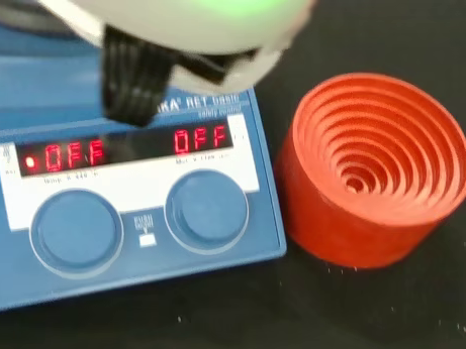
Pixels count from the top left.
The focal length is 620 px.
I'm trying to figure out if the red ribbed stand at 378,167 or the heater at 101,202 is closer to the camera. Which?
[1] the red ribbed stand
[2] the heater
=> [2] the heater
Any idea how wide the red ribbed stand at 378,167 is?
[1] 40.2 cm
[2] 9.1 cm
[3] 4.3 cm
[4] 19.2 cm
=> [2] 9.1 cm
